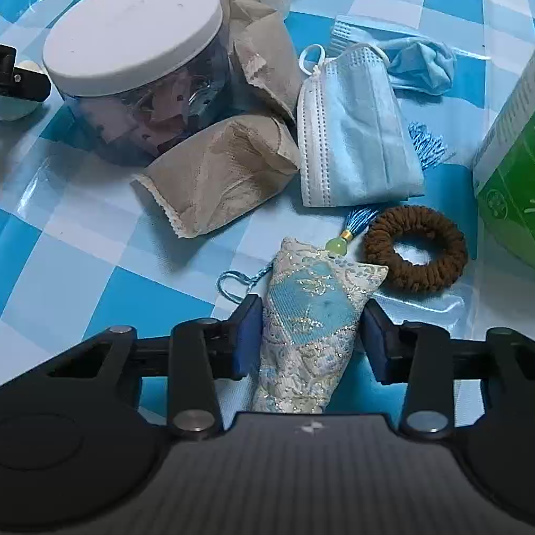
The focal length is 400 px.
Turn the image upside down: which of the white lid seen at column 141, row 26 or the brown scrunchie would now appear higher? the brown scrunchie
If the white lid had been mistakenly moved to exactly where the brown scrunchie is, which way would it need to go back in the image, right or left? left
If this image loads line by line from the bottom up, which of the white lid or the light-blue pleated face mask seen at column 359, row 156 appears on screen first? the light-blue pleated face mask
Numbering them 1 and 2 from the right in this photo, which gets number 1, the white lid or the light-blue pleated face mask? the light-blue pleated face mask
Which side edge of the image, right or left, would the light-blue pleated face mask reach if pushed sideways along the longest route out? left
